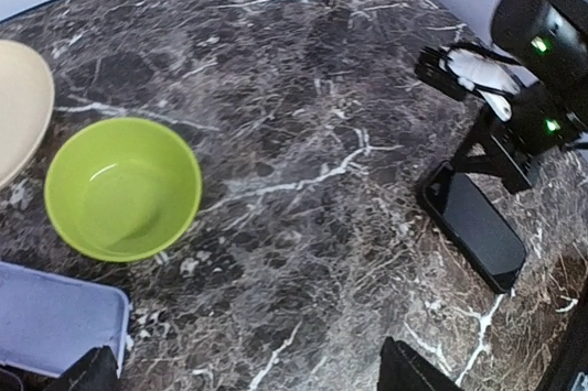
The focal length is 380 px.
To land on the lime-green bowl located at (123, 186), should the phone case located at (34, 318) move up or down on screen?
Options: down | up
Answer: up
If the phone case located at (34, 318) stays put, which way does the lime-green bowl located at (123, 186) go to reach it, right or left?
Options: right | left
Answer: left
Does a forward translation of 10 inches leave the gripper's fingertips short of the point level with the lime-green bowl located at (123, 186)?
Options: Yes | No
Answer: No
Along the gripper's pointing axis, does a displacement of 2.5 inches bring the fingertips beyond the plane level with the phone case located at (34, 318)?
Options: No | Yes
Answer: No
